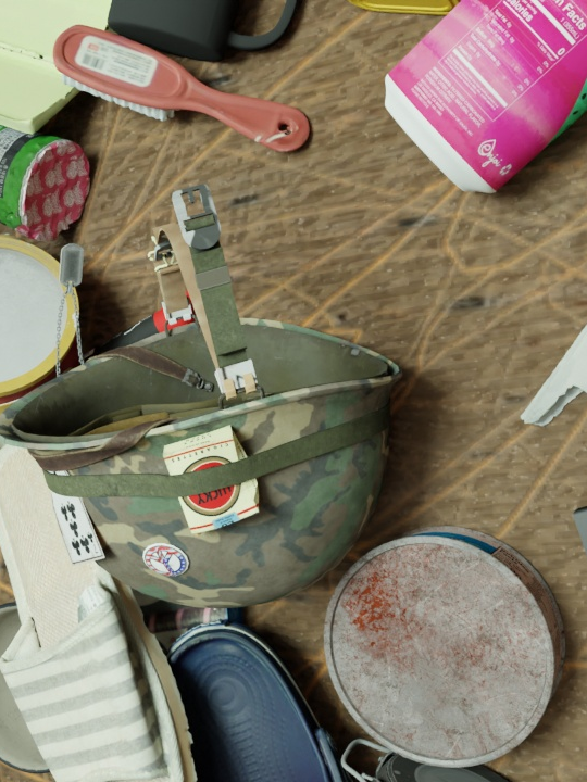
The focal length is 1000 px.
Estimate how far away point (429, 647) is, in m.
0.56
